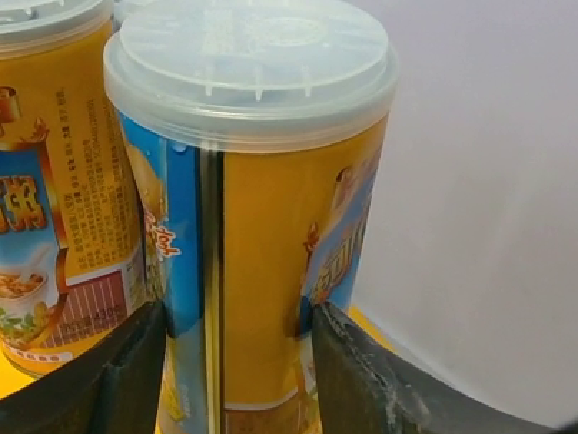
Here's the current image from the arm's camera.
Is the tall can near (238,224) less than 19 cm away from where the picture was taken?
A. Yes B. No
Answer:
A
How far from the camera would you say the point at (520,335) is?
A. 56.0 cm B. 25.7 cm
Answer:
A
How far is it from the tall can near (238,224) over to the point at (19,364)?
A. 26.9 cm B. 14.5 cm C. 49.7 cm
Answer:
B
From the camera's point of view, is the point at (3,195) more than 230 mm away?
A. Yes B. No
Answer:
B
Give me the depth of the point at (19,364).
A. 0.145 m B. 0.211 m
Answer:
B
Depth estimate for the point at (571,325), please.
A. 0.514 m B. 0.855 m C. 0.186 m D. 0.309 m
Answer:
A
